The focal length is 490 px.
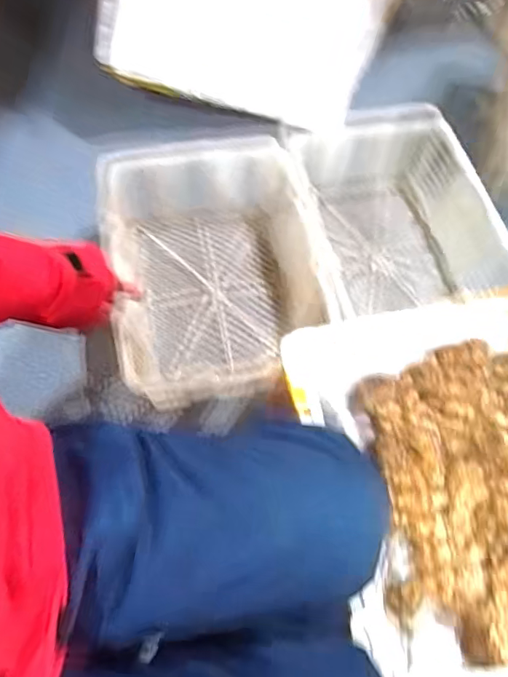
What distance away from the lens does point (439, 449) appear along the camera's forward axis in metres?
0.554

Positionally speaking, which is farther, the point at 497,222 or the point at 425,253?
the point at 425,253

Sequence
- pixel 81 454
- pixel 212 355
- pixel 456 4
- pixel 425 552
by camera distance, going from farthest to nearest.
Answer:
pixel 456 4 → pixel 212 355 → pixel 425 552 → pixel 81 454

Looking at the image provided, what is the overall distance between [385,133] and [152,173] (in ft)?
1.623

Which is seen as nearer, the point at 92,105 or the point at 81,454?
the point at 81,454

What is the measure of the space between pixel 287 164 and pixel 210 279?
0.878 ft

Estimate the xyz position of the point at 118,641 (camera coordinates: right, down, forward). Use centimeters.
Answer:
(-9.6, 21.5, 34.7)

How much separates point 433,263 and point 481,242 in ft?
0.329

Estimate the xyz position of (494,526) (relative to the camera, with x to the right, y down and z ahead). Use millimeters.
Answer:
(258, 202, 525)

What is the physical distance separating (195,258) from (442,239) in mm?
532

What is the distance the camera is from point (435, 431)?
0.566 meters

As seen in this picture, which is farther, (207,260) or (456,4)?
(456,4)

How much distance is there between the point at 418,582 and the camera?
0.496 metres

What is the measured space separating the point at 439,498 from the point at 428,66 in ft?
4.144

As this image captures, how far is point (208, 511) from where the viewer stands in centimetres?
35.0

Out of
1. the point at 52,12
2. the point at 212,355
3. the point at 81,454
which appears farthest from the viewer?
the point at 52,12

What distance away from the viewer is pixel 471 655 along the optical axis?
46.8cm

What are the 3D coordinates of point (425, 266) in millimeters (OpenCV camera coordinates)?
(360, -151, 1031)

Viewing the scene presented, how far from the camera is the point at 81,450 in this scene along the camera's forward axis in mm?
372

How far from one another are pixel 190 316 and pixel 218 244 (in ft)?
0.581

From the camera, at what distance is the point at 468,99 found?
1.334 meters

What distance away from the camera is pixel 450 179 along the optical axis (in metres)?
1.015

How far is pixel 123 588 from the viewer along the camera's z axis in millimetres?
339
